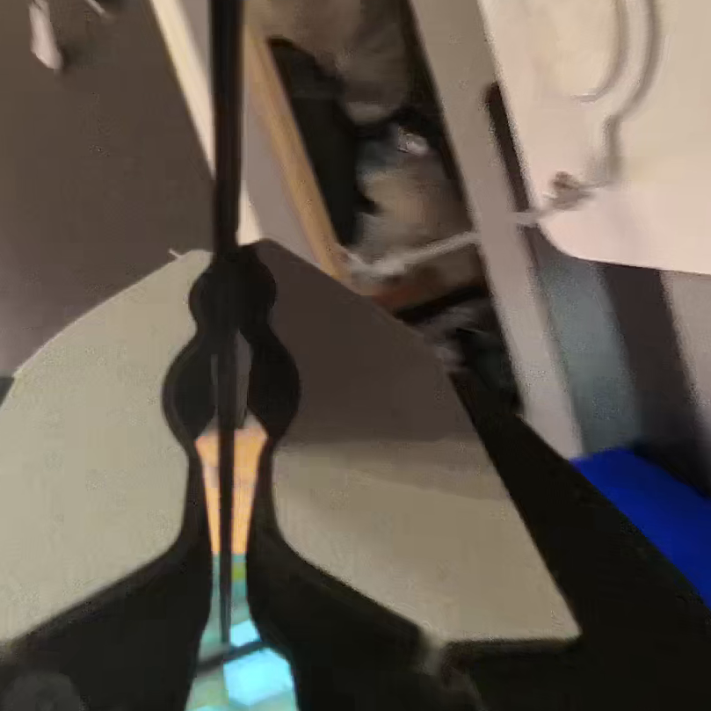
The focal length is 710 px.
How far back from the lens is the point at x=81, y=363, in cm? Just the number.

9.1

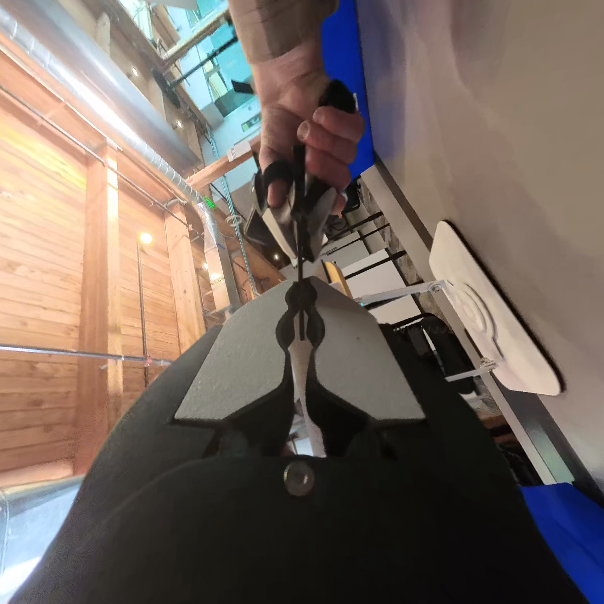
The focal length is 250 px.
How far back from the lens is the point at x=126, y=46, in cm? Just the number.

496.1

